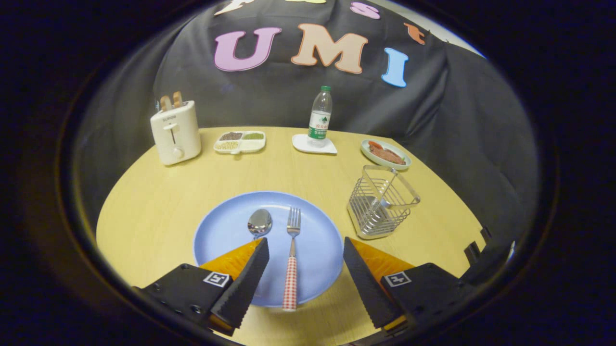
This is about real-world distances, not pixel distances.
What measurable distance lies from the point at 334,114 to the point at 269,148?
0.415m

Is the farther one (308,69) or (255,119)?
(255,119)

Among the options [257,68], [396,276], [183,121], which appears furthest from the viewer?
[257,68]

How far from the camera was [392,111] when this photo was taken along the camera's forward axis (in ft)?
2.267

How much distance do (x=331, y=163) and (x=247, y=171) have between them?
0.229 meters

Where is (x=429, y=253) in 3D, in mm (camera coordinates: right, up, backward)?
(239, -171, -213)

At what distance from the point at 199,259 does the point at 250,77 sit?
2.407 feet

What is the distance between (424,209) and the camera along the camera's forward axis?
32.7 centimetres

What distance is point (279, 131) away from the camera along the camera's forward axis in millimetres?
591

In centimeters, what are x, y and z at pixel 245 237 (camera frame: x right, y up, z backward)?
(-9.7, -9.8, -20.6)

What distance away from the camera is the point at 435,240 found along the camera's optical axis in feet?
0.793

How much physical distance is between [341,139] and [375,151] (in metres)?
0.175

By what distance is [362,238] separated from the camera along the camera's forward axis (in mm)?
243

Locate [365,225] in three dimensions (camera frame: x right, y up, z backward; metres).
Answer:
(0.085, -0.081, -0.226)

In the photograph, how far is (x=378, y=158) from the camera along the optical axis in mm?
476

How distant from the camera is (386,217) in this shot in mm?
208

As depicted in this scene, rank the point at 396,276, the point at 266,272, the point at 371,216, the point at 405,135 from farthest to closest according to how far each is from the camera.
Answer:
the point at 405,135
the point at 371,216
the point at 266,272
the point at 396,276

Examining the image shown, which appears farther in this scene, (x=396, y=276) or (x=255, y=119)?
(x=255, y=119)

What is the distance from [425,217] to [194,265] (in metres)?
0.477

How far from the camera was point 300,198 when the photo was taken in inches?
10.16

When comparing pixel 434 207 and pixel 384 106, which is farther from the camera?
pixel 384 106

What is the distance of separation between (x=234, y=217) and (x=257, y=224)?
1.69 inches

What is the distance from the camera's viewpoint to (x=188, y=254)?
156 mm
